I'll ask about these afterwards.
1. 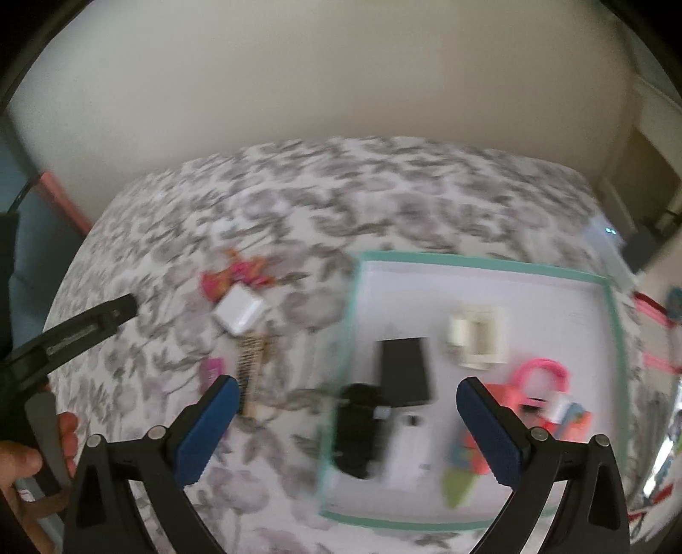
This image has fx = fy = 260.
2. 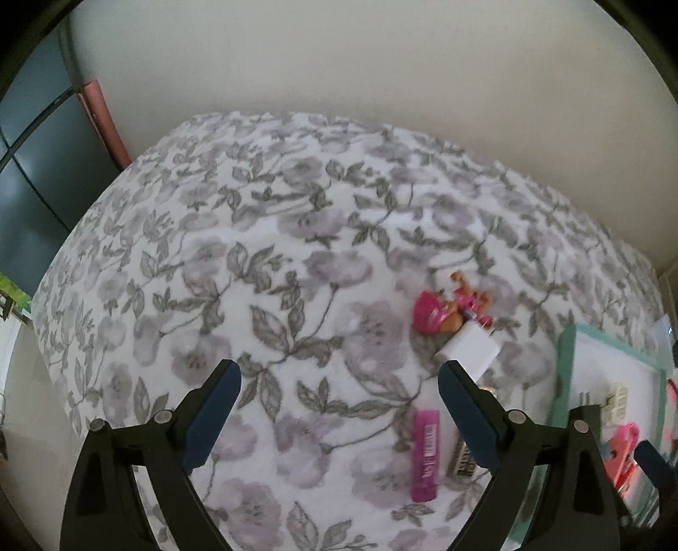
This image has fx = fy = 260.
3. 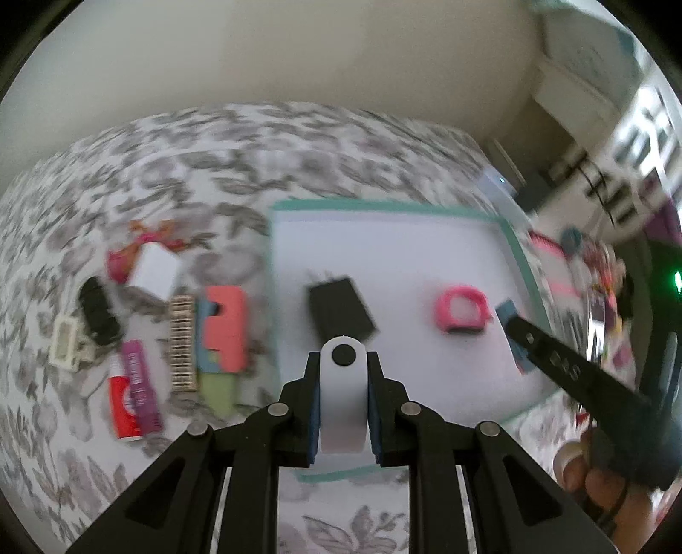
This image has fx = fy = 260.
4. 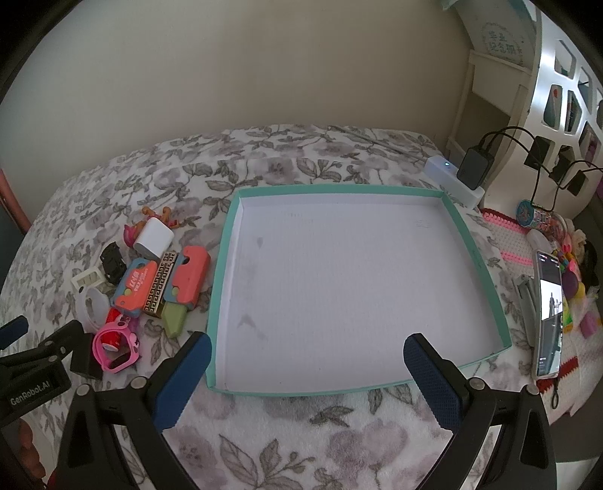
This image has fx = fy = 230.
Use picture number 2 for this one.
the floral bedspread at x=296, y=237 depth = 10.6 in
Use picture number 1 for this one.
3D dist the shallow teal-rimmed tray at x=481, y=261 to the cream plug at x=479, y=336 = 3.0 in
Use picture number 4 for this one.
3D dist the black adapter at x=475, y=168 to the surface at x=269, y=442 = 16.6 in
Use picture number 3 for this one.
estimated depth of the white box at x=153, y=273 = 6.7 in
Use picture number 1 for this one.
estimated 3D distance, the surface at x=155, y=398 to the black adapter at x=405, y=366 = 10.8 in
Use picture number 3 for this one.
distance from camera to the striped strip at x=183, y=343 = 6.8 in
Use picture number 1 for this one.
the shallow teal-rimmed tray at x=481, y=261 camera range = 8.6 in
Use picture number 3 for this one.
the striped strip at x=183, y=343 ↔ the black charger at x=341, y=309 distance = 4.9 in
